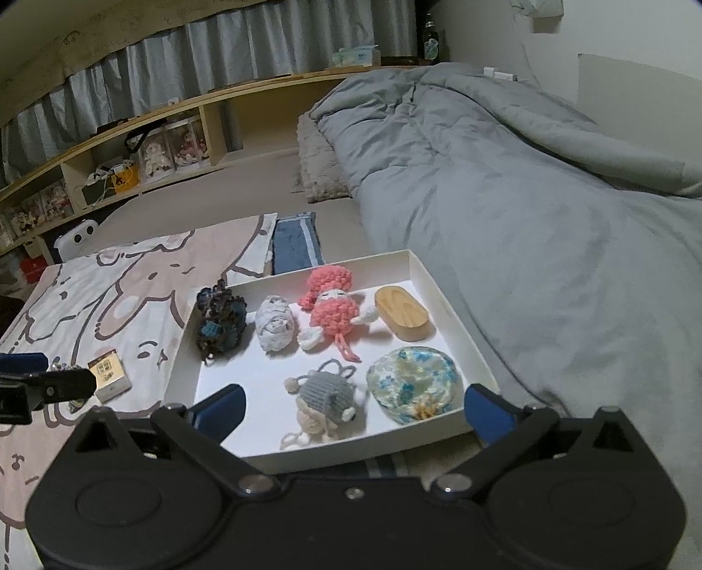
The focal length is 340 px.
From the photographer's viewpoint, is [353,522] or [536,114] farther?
[536,114]

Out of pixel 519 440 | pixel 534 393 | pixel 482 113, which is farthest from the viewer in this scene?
pixel 482 113

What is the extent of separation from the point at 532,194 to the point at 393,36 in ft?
4.19

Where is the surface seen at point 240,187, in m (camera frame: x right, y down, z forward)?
(-0.343, -0.305, 0.981)

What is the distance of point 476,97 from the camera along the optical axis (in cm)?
66.6

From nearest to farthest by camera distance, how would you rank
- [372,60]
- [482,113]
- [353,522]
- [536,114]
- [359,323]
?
[353,522] < [359,323] < [536,114] < [482,113] < [372,60]

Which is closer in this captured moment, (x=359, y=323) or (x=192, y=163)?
(x=359, y=323)

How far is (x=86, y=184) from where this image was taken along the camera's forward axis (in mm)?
1119

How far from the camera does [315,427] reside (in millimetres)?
278

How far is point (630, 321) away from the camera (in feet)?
0.63

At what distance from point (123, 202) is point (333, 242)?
107.3cm

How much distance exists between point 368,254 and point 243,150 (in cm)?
100.9

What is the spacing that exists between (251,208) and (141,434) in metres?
0.85

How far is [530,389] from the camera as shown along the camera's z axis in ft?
0.75

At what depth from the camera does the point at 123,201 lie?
3.775 ft

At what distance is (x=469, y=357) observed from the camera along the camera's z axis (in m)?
0.31

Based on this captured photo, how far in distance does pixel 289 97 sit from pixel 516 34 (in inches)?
36.20

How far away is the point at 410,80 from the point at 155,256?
0.83 metres

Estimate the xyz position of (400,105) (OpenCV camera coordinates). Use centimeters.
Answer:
(12.5, -46.4, 77.7)

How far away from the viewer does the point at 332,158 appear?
0.84 meters

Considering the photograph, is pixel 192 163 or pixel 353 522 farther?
pixel 192 163

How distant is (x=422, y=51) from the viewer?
3.935ft

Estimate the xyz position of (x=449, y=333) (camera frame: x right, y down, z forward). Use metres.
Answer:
(0.110, 0.053, 0.364)
